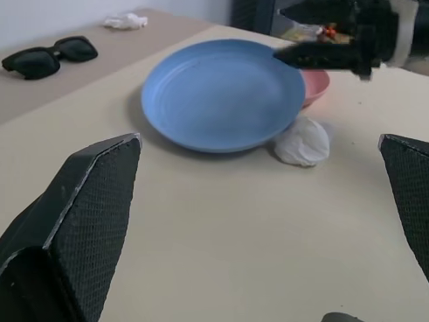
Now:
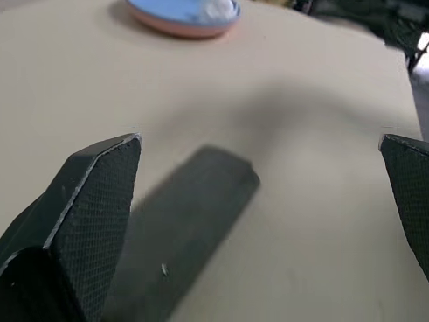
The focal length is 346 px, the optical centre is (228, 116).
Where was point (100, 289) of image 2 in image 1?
on the gripper
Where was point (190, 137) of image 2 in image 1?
[300, 272]
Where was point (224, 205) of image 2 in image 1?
out of view
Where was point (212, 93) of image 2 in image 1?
[315, 192]
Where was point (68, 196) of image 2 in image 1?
on the gripper
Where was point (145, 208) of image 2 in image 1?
out of view
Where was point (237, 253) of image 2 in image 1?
out of view
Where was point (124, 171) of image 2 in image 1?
on the gripper
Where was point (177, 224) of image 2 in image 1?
out of view
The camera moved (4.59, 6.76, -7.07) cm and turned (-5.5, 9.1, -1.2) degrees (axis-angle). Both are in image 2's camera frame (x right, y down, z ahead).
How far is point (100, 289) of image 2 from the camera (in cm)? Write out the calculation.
In image 1: it moves with the camera, so can't triangulate
Depth by eye ≈ 7.0 cm
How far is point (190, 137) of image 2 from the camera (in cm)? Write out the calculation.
In image 1: (300, 272)
Lens distortion: small
With the camera's turn undone = (300, 272) rotated by (5.5, -9.1, 1.2) degrees = (240, 232)
Disparity in y = 232 − 137 = 95 px
Pixels from centre = 232 − 116 = 116 px
Depth = (focal length × move down − pixels from centre × move ahead) / disparity = (346 × 6.76 − 116 × (-7.07)) / 95 = (2338.96 − (-820.12)) / 95 = 3159.08 / 95 = 33.3 cm
